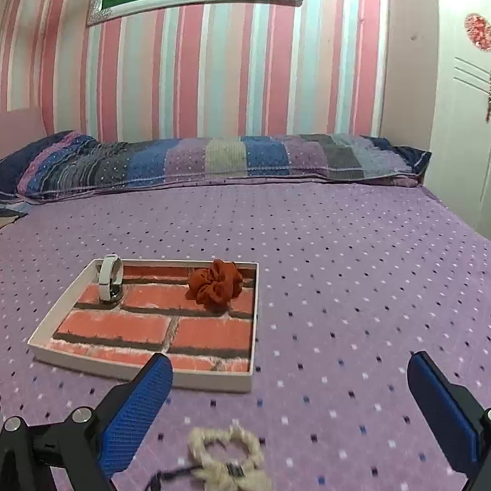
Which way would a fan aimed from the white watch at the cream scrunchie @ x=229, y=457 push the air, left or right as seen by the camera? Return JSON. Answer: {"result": "right"}
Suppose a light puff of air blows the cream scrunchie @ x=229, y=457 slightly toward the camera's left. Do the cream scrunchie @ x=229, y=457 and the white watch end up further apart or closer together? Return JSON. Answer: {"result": "closer together"}
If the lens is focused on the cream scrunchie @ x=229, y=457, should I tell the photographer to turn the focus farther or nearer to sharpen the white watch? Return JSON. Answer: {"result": "farther"}
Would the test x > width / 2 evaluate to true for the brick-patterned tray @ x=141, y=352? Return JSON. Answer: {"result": "no"}
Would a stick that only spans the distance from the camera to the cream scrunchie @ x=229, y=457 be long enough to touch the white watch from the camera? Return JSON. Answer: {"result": "no"}
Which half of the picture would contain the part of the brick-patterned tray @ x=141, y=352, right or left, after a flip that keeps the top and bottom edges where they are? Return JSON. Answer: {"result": "right"}
